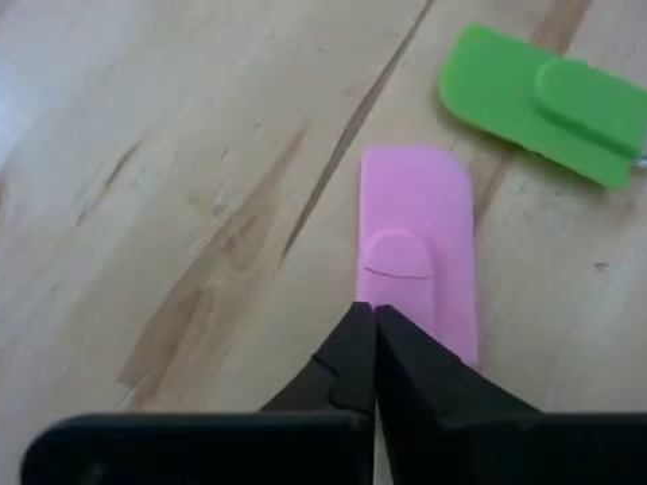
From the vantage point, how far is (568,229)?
117 millimetres

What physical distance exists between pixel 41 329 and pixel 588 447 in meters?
0.127

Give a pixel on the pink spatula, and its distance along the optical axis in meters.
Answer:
(417, 263), 0.112 meters

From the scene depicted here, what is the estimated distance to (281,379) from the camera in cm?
11.2

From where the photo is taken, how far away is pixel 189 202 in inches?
4.82

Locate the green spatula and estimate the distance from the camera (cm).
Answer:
(554, 104), 11.8 cm

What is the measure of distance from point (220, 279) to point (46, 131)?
69 mm

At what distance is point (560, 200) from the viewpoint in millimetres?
119

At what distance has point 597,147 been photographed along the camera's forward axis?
0.116m

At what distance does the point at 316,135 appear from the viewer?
0.125m

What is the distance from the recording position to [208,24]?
13.4 cm

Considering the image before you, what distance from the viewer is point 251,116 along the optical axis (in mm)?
127

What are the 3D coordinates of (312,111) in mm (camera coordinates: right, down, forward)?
(-3, -38, 127)

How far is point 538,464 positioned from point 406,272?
77 mm

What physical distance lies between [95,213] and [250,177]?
4.5 cm

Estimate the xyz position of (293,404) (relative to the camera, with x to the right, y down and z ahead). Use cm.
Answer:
(-0.4, 2.3, 6.0)
